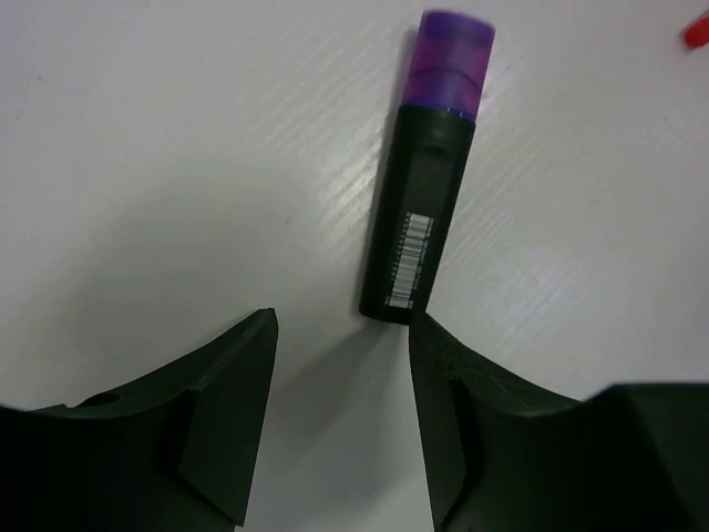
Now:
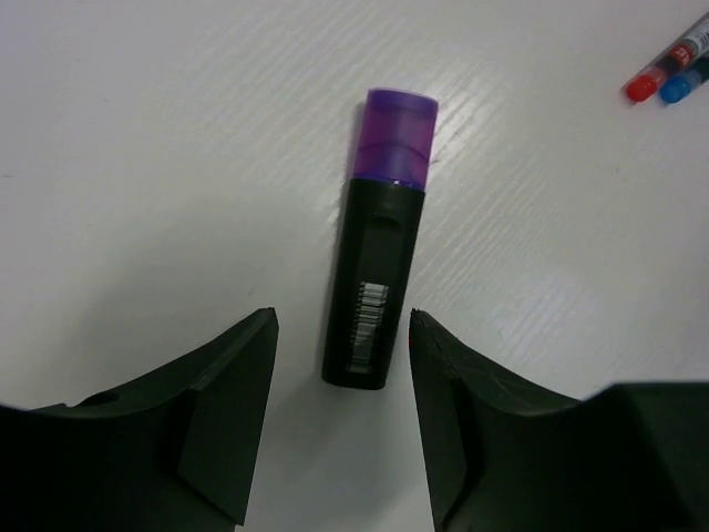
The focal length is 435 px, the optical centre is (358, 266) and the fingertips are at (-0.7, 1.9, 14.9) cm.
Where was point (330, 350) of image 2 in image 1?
[370, 282]
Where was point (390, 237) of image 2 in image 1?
[438, 167]
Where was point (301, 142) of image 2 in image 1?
[348, 65]
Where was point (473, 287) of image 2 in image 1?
[513, 230]
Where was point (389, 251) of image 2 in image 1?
[436, 181]
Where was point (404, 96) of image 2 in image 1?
[462, 20]
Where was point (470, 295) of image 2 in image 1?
[508, 238]
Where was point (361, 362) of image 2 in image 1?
[401, 296]
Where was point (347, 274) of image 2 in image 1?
[392, 203]
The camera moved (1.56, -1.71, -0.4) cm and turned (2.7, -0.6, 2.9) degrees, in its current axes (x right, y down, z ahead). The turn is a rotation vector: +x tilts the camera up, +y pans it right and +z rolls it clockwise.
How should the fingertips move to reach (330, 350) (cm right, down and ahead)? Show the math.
Same point in image 1: (370, 282)
Lens distortion: small
With the camera's turn undone = (370, 282) rotated by (-2.7, 0.6, -2.9) degrees = (376, 302)
Disparity in y = 302 - 350 = -48 px
Pixels from centre = 302 - 266 = 36 px
Depth = (focal length * move down - pixels from centre * move ahead) / disparity = (435 * (-1.71) - 36 * (-0.4)) / (-48) = (-743.85 - (-14.4)) / (-48) = -729.45 / (-48) = 15.2 cm
Right of the camera = (x - centre x) * depth / focal length = (330 - 358) * 15.2 / 435 = -1.0 cm
Down from the camera = (y - centre y) * depth / focal length = (350 - 266) * 15.2 / 435 = 2.9 cm
From the fingertips = (right, down, depth) - fingertips = (-1.0, 2.9, 15.2) - (-0.7, 1.9, 14.9) = (-0.3, 1.0, 0.3) cm
Would closing now pinch that exact spot? yes
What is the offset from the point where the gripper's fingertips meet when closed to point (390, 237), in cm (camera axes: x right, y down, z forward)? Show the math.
Same point in image 1: (438, 167)
Lens distortion: small
With the camera's turn undone = (438, 167) rotated by (-2.7, 0.6, -2.9) degrees = (437, 184)
Disparity in y = 184 - 237 = -53 px
Pixels from centre = 184 - 266 = -82 px
Depth = (focal length * move down - pixels from centre * move ahead) / disparity = (435 * (-1.71) - (-82) * (-0.4)) / (-53) = (-743.85 - 32.8) / (-53) = -776.65 / (-53) = 14.7 cm
Right of the camera = (x - centre x) * depth / focal length = (390 - 358) * 14.7 / 435 = 1.1 cm
Down from the camera = (y - centre y) * depth / focal length = (237 - 266) * 14.7 / 435 = -1.0 cm
From the fingertips = (right, down, depth) - fingertips = (1.1, -1.0, 14.7) - (-0.7, 1.9, 14.9) = (1.8, -2.9, -0.2) cm
Would closing now pinch that exact spot? no
